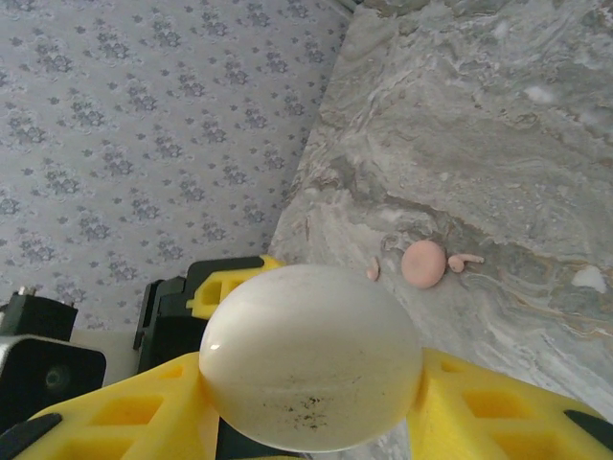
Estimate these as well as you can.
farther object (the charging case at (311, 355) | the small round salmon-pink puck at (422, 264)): small round salmon-pink puck
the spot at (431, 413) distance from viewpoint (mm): 72
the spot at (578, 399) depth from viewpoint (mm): 253
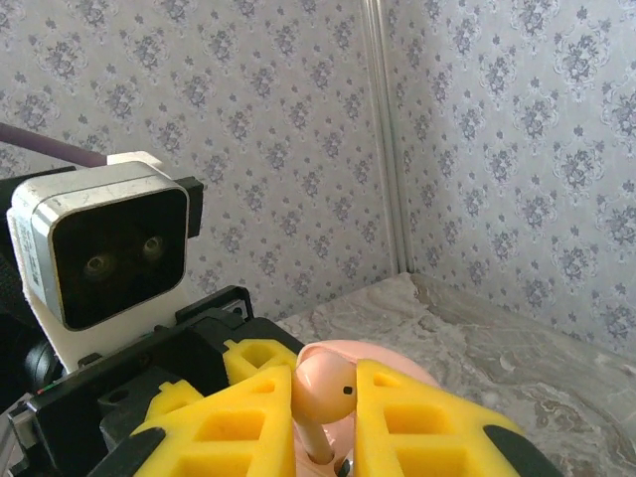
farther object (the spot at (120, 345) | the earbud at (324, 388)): spot at (120, 345)
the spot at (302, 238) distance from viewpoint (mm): 774
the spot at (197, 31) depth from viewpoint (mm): 618
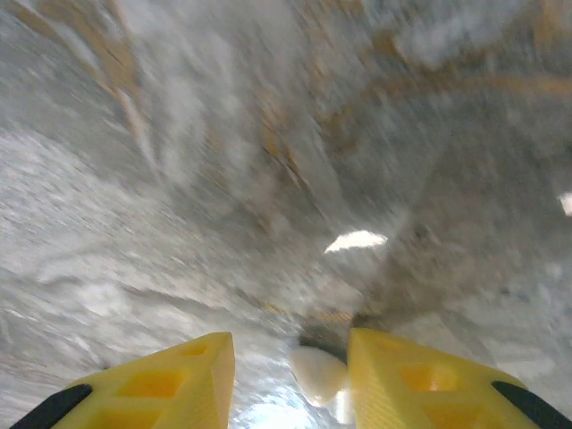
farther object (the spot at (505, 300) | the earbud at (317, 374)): earbud at (317, 374)
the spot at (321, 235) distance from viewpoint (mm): 80
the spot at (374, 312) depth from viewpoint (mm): 88
